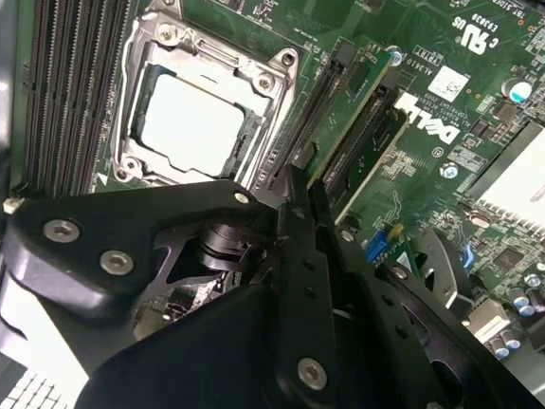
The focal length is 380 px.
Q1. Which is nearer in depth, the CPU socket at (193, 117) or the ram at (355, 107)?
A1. The ram.

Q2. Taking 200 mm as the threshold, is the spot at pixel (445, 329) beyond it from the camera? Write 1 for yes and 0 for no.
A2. 0

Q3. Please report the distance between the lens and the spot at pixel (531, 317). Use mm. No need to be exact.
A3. 214 mm.

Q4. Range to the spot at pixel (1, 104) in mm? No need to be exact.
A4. 191 mm.

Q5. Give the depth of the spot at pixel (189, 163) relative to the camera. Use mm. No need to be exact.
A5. 192 mm.

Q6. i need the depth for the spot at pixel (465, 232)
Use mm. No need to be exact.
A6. 199 mm.

